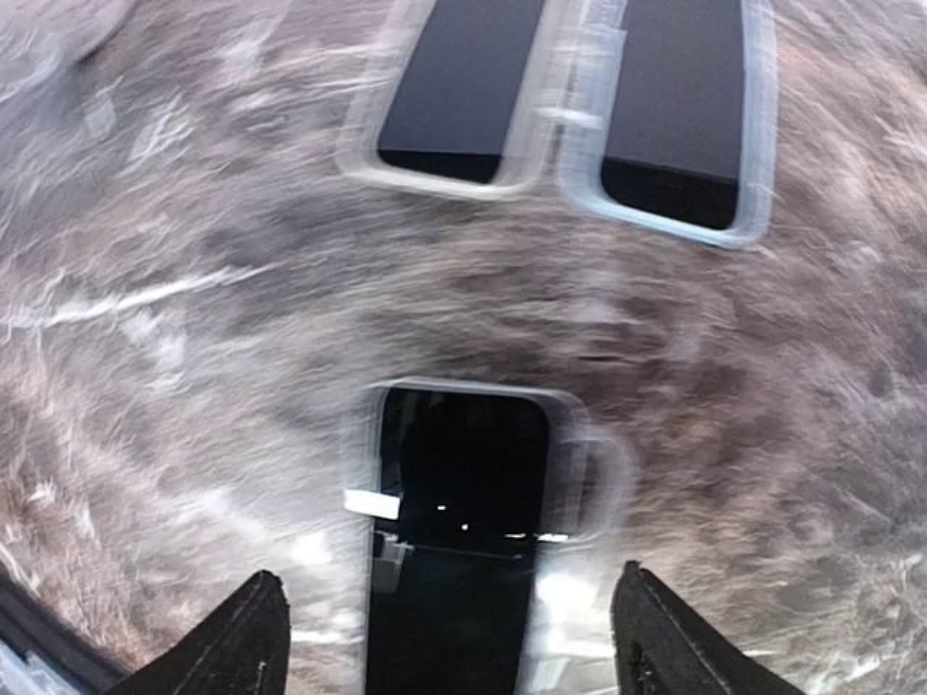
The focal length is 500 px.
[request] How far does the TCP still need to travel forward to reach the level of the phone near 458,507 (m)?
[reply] 0.074 metres
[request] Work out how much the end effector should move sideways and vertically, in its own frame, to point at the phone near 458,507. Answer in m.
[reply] 0.002 metres right, then 0.044 metres down
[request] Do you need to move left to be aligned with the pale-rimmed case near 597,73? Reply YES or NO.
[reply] NO
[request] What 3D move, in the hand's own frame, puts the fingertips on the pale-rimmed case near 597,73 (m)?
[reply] 0.063 metres right, then 0.115 metres up, then 0.160 metres forward
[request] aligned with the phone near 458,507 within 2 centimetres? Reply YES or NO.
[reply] NO
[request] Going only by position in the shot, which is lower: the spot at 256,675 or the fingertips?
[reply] the spot at 256,675
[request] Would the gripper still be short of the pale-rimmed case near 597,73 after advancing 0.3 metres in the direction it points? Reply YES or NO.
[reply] NO
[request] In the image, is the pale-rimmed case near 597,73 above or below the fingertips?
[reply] above
